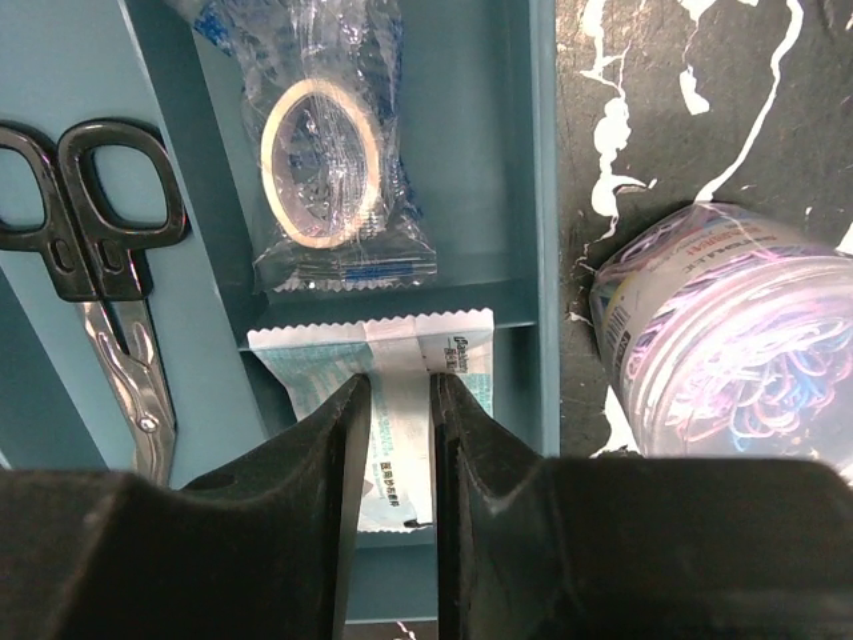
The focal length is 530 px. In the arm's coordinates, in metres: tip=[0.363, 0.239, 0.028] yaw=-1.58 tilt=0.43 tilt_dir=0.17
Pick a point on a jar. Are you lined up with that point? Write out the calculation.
Jar: pixel (727, 334)
Spot straight below the gripper: (399, 384)
Offset right in the picture ≈ 0.066 m
Offset up in the picture ≈ 0.038 m
Picture right, in the arm's axes = (cos(yaw), sin(yaw)) = (cos(-1.58), sin(-1.58)) = (-0.009, -1.000)
Picture up, in the arm's axes = (-sin(yaw), cos(yaw)) = (1.000, -0.009)
Move = offset right × picture right + offset up × picture up = 0.066 × (-0.009, -1.000) + 0.038 × (1.000, -0.009) = (0.037, -0.066) m
New position = tip + move = (0.363, 0.239) + (0.037, -0.066) = (0.400, 0.173) m
Length of the move = √(0.037² + (-0.066)²) = 0.076 m
Lined up (within 0.02 m)? 0.076 ≥ 0.02, so no
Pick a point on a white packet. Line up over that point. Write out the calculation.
White packet: pixel (387, 346)
Spot straight below the gripper: (399, 384)
Offset right in the picture ≈ -0.002 m
Offset up in the picture ≈ 0.018 m
Picture right, in the arm's axes = (cos(yaw), sin(yaw)) = (cos(-1.58), sin(-1.58)) = (-0.009, -1.000)
Picture up, in the arm's axes = (-sin(yaw), cos(yaw)) = (1.000, -0.009)
Move = offset right × picture right + offset up × picture up = -0.002 × (-0.009, -1.000) + 0.018 × (1.000, -0.009) = (0.018, 0.002) m
New position = tip + move = (0.363, 0.239) + (0.018, 0.002) = (0.381, 0.241) m
Length of the move = √(0.018² + 0.002²) = 0.018 m
Lined up already (within 0.02 m)? 0.018 < 0.02, so yes
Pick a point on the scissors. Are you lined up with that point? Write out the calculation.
Scissors: pixel (119, 287)
Spot straight below the gripper: (399, 384)
Offset right in the picture ≈ -0.078 m
Offset up in the picture ≈ 0.026 m
Picture right, in the arm's axes = (cos(yaw), sin(yaw)) = (cos(-1.58), sin(-1.58)) = (-0.009, -1.000)
Picture up, in the arm's axes = (-sin(yaw), cos(yaw)) = (1.000, -0.009)
Move = offset right × picture right + offset up × picture up = -0.078 × (-0.009, -1.000) + 0.026 × (1.000, -0.009) = (0.027, 0.078) m
New position = tip + move = (0.363, 0.239) + (0.027, 0.078) = (0.390, 0.317) m
Length of the move = √(0.027² + 0.078²) = 0.083 m
Lined up (within 0.02 m)? 0.083 ≥ 0.02, so no
